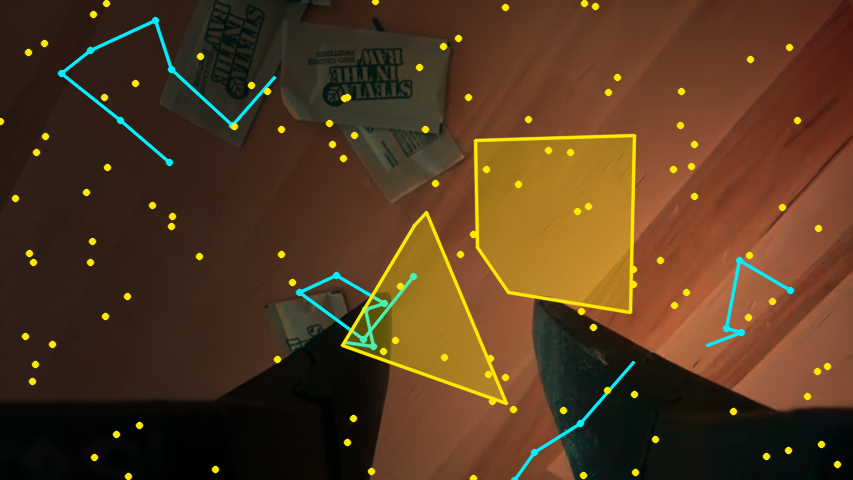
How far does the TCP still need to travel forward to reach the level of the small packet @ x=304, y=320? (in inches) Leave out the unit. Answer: 2.8
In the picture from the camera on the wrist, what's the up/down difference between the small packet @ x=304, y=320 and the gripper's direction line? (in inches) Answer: down 1.7
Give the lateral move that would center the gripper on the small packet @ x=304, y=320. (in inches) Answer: left 2.6
